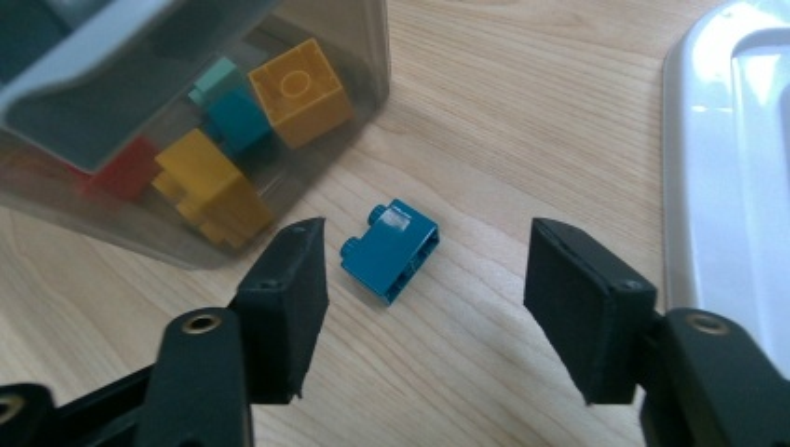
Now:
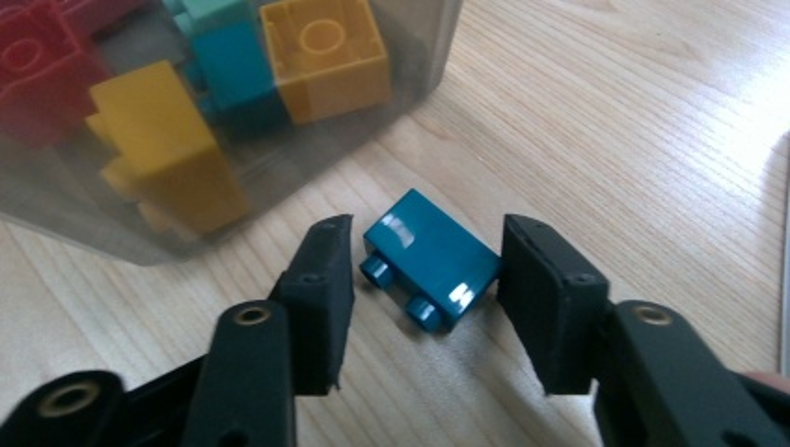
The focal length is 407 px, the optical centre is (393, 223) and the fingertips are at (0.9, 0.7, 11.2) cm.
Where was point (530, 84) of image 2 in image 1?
[458, 77]
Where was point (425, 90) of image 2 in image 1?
[379, 101]
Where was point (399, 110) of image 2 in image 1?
[364, 121]
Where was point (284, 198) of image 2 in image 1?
[295, 203]
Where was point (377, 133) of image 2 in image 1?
[351, 141]
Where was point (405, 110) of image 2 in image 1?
[368, 120]
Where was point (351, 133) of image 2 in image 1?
[332, 146]
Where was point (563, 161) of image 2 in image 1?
[492, 128]
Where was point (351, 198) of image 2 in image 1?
[343, 192]
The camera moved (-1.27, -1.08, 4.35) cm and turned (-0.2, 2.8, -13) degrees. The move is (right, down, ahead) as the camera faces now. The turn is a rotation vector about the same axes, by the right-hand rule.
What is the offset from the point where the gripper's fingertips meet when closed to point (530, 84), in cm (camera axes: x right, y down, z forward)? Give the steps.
Same point in image 1: (458, 77)
Lens distortion: small
Corrected for the turn = (458, 77) rotated by (0.2, -2.8, 13) degrees = (469, 93)
Parallax in x = 469 - 530 = -61 px
Pixels from centre = 469 - 393 = 76 px
Depth = (focal length × move right - pixels from centre × move ahead) / parallax = (407 × (-1.27) - 76 × 4.35) / (-61) = (-516.89 - 330.6) / (-61) = -847.49 / (-61) = 13.9 cm
Right of the camera = (x - centre x) × depth / focal length = (530 - 393) × 13.9 / 407 = 4.7 cm
Down from the camera = (y - centre y) × depth / focal length = (84 - 223) × 13.9 / 407 = -4.7 cm
From the fingertips = (right, down, depth) - fingertips = (4.7, -4.7, 13.9) - (0.9, 0.7, 11.2) = (3.8, -5.4, 2.7) cm
Between the fingers? no
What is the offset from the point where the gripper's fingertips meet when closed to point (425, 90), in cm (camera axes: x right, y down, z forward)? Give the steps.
Same point in image 1: (379, 101)
Lens distortion: small
Corrected for the turn = (379, 101) rotated by (0.2, -2.8, 13) degrees = (387, 97)
Parallax in x = 387 - 425 = -38 px
Pixels from centre = 387 - 393 = -6 px
Depth = (focal length × move right - pixels from centre × move ahead) / parallax = (407 × (-1.27) - (-6) × 4.35) / (-38) = (-516.89 - (-26.1)) / (-38) = -490.79 / (-38) = 12.9 cm
Right of the camera = (x - centre x) × depth / focal length = (425 - 393) × 12.9 / 407 = 1.0 cm
Down from the camera = (y - centre y) × depth / focal length = (90 - 223) × 12.9 / 407 = -4.2 cm
From the fingertips = (right, down, depth) - fingertips = (1.0, -4.2, 12.9) - (0.9, 0.7, 11.2) = (0.1, -4.9, 1.7) cm
Between the fingers? no
